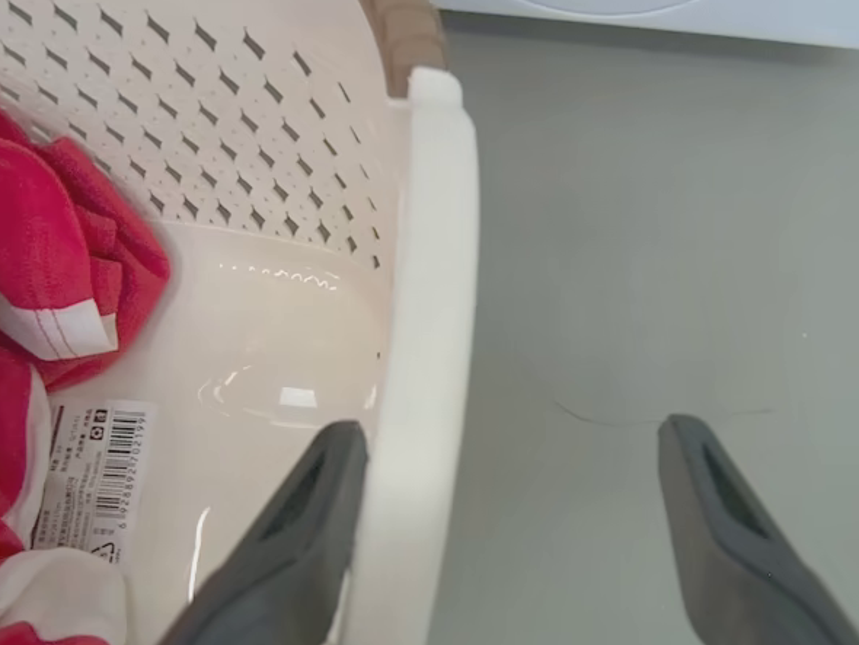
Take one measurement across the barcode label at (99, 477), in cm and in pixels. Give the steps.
Actual size ~ 2.6 cm
Opposite edges: (51, 468), (136, 485)
Size in the image = sqrt((136 - 51)**2 + (485 - 468)**2) = 87 px
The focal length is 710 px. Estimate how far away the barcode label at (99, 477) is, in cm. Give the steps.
Depth = focal length * actual size / size in the image = 710 * 2.6 / 87 = 21.2 cm
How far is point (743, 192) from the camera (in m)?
0.256
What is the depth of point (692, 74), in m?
0.267
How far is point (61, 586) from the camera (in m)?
0.196
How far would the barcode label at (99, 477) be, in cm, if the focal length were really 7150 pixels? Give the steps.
Depth = focal length * actual size / size in the image = 7150 * 2.6 / 87 = 213.7 cm
